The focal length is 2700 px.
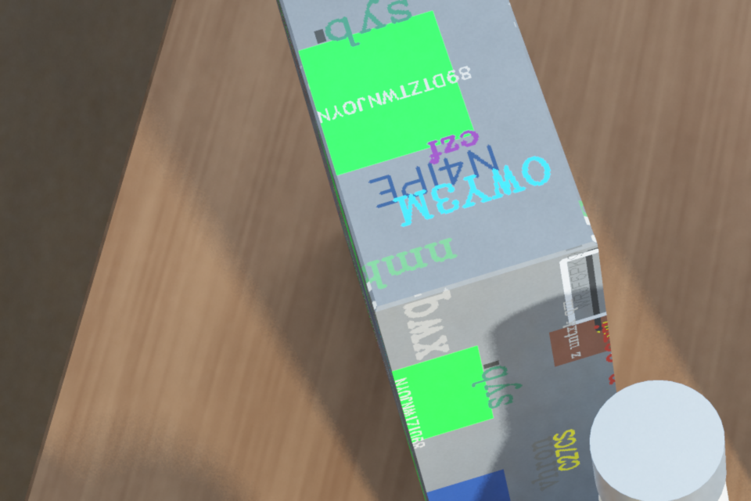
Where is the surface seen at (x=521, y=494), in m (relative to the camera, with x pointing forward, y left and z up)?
(0.732, -0.040, -0.066)

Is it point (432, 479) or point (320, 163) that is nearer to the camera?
point (432, 479)

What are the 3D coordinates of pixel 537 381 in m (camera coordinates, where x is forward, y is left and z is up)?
(0.679, -0.041, -0.033)

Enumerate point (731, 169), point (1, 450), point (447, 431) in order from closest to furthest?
point (447, 431) → point (731, 169) → point (1, 450)

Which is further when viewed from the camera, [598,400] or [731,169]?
[731,169]

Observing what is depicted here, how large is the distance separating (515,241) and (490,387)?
5.6 cm

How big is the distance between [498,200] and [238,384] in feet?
0.872

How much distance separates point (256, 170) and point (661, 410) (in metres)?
0.344

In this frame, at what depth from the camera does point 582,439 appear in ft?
2.341

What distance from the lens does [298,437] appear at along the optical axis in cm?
87.4

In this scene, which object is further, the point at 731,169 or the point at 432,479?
the point at 731,169

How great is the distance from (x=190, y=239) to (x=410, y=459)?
0.115 meters

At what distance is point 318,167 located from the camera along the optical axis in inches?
36.40

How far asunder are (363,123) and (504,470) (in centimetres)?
11.5

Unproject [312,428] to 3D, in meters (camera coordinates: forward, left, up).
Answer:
(0.875, 0.020, -0.058)

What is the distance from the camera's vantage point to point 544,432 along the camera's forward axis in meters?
0.704

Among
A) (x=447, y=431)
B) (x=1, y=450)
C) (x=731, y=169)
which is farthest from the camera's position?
(x=1, y=450)

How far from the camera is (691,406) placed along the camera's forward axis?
0.605 m

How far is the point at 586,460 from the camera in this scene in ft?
2.378

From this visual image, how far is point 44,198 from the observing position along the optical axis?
48.94 inches

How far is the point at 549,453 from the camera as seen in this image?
0.715 m

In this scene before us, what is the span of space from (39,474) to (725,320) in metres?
0.229

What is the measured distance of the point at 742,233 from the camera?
889 mm
